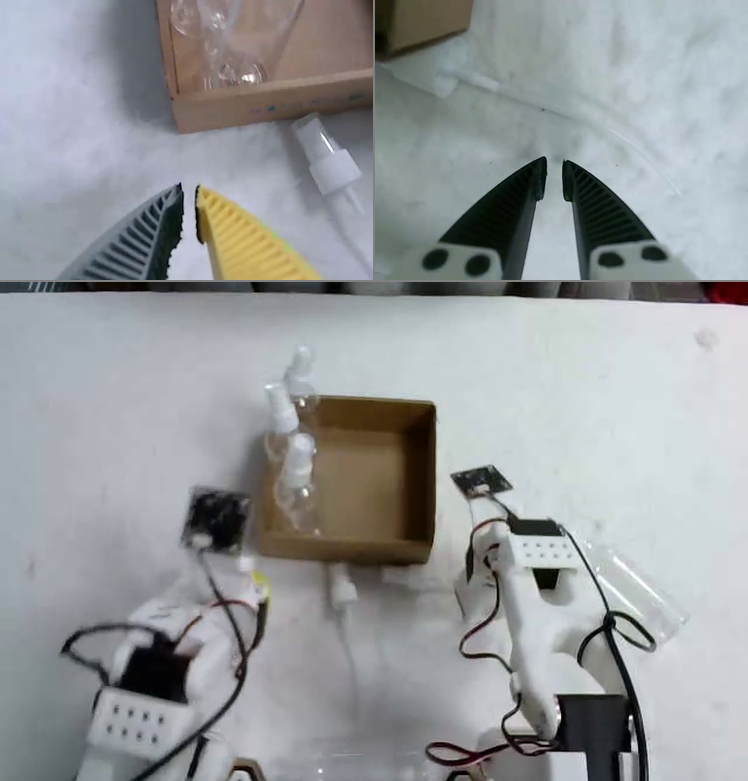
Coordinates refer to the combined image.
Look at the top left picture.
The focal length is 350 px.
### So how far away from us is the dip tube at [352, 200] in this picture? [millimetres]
It's 195 mm away.

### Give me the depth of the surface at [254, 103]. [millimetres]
Around 169 mm.

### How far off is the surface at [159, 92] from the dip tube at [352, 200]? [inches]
Straight line: 5.0 in.

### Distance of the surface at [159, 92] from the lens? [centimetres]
Somewhere near 21.2 cm.

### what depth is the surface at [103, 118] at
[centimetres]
It's roughly 20.8 cm from the lens.

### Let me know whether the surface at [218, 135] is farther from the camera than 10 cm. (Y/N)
Y

